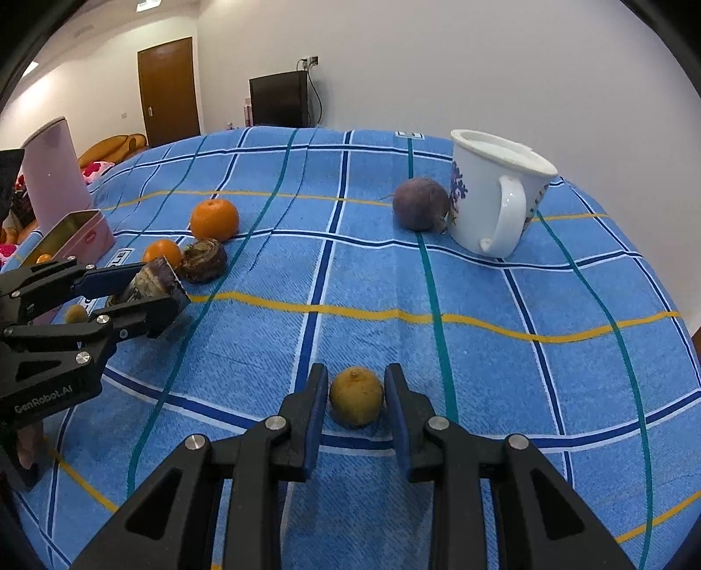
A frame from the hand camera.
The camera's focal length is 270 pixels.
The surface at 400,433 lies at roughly 7.6cm from the camera.
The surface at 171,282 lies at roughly 12.8cm from the camera.
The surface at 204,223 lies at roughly 19.9cm from the camera.
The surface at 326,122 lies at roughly 144.9cm from the camera.
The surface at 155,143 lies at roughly 265.8cm from the camera.
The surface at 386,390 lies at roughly 10.7cm from the camera.
